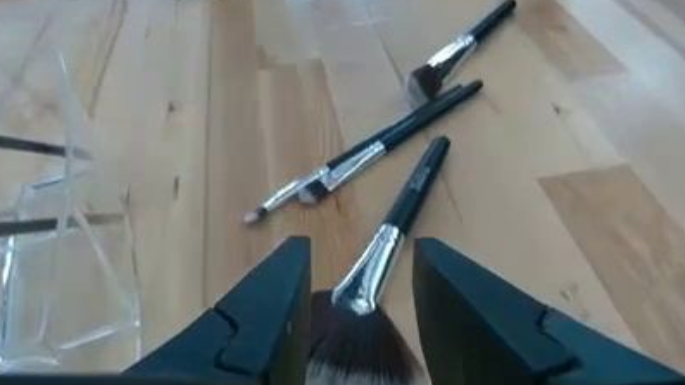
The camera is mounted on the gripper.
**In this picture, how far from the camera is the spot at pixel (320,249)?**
26.1 centimeters

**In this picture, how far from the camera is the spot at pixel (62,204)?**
29.7 centimeters

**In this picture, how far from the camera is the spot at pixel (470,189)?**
28.0 centimeters

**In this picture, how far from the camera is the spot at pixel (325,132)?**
32.2 centimeters

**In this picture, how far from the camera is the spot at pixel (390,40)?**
38.9 centimeters

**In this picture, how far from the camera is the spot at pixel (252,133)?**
32.7 centimeters

